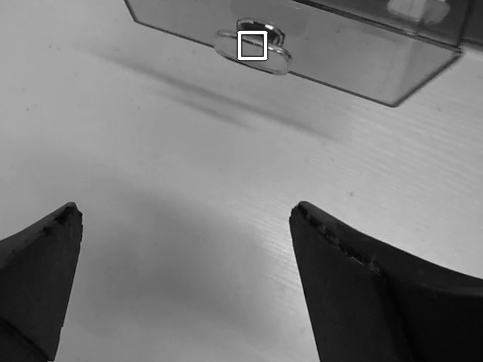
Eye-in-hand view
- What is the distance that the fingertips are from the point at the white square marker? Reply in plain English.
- The separation between the fingertips and the point at the white square marker measures 83 millimeters.
